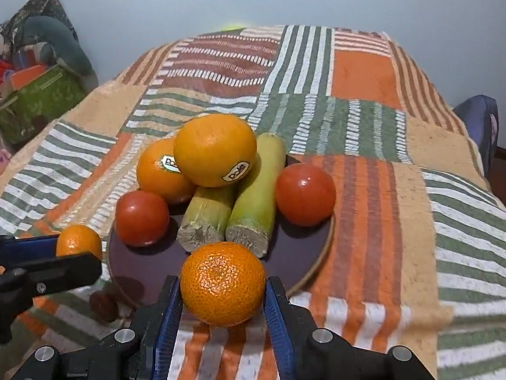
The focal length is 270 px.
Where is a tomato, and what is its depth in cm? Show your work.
Location: (305, 192)
Opposite edges: (305, 163), (305, 226)
Size in the image = 226 − 163 = 63 px
True size ≈ 4.5 cm
Depth = focal length × true size / size in the image = 270 × 4.5 / 63 = 19.3 cm
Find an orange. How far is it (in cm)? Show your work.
Location: (222, 277)
Opposite edges: (180, 284), (265, 284)
Size in the image = 265 − 180 = 85 px
True size ≈ 3.6 cm
Depth = focal length × true size / size in the image = 270 × 3.6 / 85 = 11.4 cm
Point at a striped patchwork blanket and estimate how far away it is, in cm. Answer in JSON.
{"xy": [424, 268], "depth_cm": 16.3}
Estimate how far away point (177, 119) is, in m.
0.395
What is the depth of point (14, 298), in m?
0.084
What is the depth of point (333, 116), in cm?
31.6
